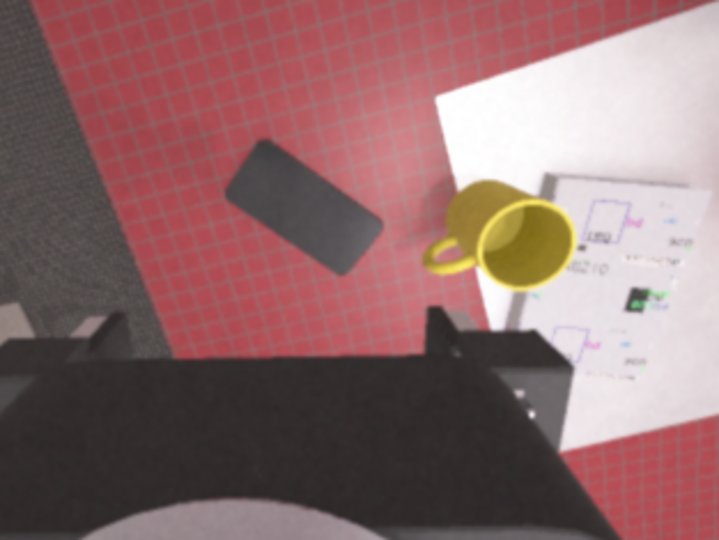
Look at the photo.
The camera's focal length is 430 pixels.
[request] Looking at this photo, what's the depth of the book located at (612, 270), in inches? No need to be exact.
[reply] 17in.
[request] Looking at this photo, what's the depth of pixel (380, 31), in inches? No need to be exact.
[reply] 14in.
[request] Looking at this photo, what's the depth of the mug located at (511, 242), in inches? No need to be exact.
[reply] 17in.
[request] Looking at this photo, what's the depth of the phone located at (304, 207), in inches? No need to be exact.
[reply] 15in.
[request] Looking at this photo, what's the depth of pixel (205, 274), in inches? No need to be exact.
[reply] 16in.
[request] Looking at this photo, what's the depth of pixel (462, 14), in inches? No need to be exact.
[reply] 14in.
